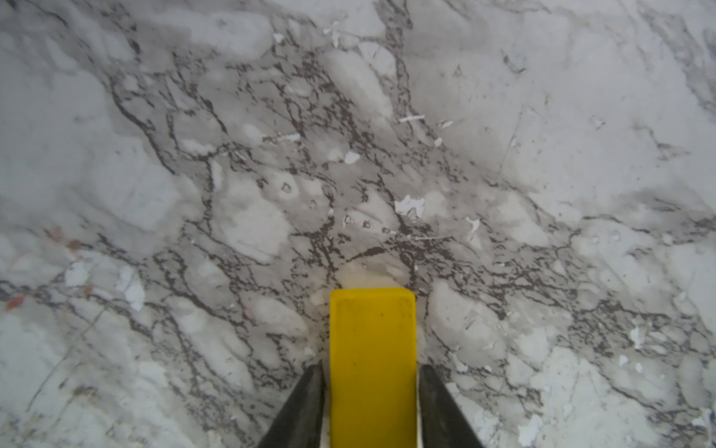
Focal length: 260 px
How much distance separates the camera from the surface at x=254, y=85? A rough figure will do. In camera coordinates, the surface at x=254, y=85 has a depth of 0.10 m.
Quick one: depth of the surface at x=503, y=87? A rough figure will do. Along the camera's viewing axis, the surface at x=503, y=87 is 0.12 m out.
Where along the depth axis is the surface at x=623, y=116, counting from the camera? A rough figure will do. The surface at x=623, y=116 lies at roughly 0.12 m from the camera.
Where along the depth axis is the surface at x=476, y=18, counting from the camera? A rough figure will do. The surface at x=476, y=18 is at a depth of 0.12 m.
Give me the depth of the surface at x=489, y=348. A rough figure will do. The camera is separated from the surface at x=489, y=348 by 0.11 m.
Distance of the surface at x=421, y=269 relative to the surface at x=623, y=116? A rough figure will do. The surface at x=421, y=269 lies at a distance from the surface at x=623, y=116 of about 0.12 m.
